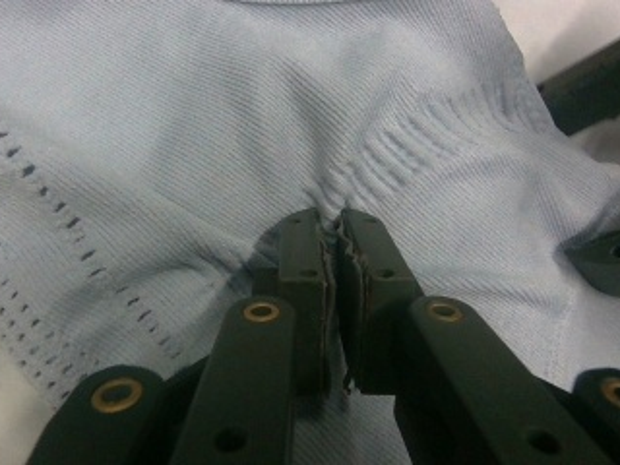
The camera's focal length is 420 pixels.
Input: What's the 3D distance the spot at column 8, row 421 to the spot at column 12, row 212 in inches? Just the number.
Output: 2.0
Input: Estimate depth: the spot at column 12, row 212. Give it in inches. Just the number.
Output: 3.5
Input: What's the range from the camera to the spot at column 138, row 429 in inches? Just the number.
Output: 2.0
Input: camera to the spot at column 8, row 421 distance pls
Give it in inches. Just the number.
Output: 3.8
